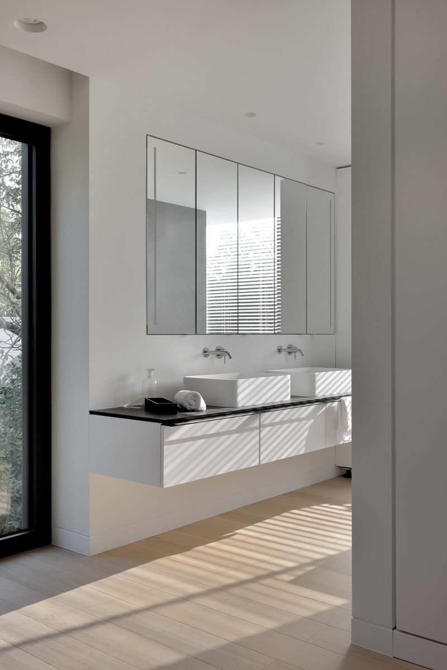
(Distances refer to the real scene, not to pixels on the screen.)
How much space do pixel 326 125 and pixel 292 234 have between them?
0.99 meters

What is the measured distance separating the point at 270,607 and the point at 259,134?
3187mm

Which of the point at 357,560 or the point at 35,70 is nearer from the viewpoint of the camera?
the point at 357,560

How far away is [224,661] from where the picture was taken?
2342 millimetres

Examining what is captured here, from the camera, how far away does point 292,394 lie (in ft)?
15.3

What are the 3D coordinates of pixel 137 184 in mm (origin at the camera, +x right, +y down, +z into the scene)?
(-529, -925, 3789)

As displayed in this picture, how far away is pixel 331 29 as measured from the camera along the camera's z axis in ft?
9.48

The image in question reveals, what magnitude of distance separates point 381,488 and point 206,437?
1.20 meters

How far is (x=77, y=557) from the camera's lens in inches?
136

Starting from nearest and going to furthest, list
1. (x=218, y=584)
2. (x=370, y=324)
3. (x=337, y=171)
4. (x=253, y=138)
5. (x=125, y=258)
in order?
(x=370, y=324) → (x=218, y=584) → (x=125, y=258) → (x=253, y=138) → (x=337, y=171)

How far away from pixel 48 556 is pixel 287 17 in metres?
3.03

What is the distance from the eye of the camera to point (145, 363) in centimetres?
381

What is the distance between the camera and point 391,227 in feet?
7.95

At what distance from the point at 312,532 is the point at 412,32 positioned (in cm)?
284

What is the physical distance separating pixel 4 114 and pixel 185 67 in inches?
41.8

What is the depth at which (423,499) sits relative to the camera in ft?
7.64

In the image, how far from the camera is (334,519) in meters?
4.16

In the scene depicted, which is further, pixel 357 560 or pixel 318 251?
pixel 318 251

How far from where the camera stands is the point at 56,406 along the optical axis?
3.68 m

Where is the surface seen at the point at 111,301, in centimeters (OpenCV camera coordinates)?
(-65, -20, 361)

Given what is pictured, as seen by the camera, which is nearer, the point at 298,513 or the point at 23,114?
the point at 23,114

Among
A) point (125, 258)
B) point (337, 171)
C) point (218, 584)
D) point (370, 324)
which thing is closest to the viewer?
point (370, 324)

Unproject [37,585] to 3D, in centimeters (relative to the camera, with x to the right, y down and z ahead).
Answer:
(-92, 123, 304)
